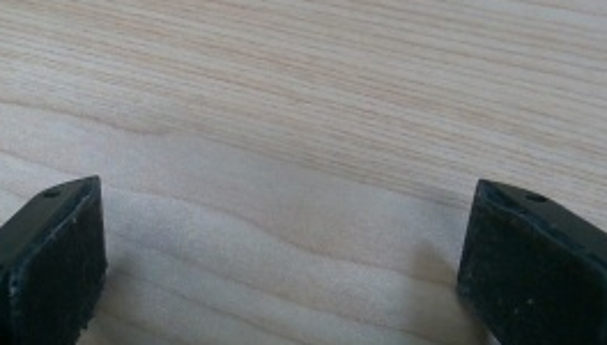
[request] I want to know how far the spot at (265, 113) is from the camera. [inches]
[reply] 4.9 inches.
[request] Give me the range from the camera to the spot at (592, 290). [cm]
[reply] 6.7 centimeters.
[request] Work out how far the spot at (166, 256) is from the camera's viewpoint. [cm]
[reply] 10.4 centimeters.
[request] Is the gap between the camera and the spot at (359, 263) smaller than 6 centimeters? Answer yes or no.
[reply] No.
